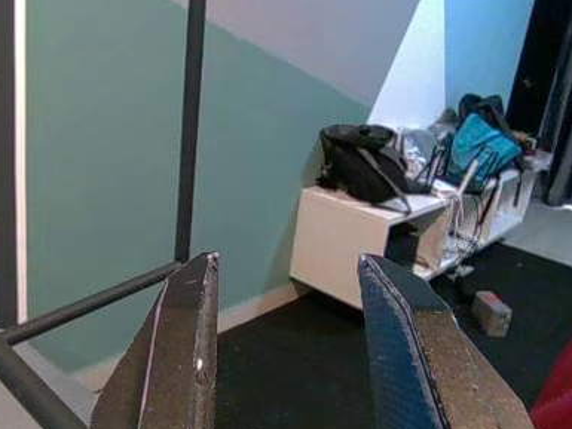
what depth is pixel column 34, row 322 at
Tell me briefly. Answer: The camera is 52.7 cm from pixel column 34, row 322.
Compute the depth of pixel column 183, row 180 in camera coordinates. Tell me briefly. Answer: Close to 65.5 cm.
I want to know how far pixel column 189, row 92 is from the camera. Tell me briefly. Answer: Maybe 63.6 cm.
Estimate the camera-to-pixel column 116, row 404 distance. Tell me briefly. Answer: It's about 7.5 cm away.
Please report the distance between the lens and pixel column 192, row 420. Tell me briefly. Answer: That's 7.1 cm.
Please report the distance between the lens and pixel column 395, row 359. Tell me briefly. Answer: 8.8 cm, roughly.
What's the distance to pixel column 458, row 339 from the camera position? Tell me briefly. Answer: 8.6 cm.
